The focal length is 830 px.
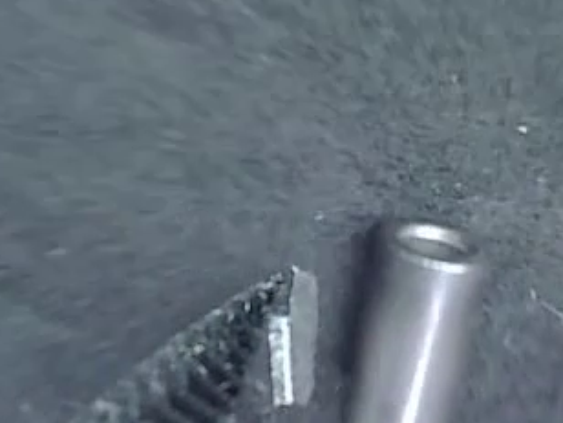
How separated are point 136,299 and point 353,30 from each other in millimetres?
60

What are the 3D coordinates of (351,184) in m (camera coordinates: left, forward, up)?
(-0.012, 0.140, 0.005)

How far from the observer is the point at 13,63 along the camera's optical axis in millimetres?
138

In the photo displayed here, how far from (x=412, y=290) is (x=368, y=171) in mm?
22

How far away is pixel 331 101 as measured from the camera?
0.136 m

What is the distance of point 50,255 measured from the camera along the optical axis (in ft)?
0.486

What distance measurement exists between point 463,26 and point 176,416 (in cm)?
7.4

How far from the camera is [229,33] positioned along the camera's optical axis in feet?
0.439

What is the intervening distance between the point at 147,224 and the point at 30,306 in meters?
0.026

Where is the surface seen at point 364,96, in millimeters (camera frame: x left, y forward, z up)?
(-14, 135, 19)

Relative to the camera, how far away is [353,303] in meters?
0.147

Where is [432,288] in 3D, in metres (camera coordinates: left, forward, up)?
(-0.024, 0.130, -0.012)

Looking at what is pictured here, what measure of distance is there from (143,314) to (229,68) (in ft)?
0.153

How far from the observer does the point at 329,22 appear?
0.132 m

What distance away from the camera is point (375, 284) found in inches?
5.39

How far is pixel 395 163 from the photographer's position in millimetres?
139

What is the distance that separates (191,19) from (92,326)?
58mm

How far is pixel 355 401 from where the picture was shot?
0.465ft
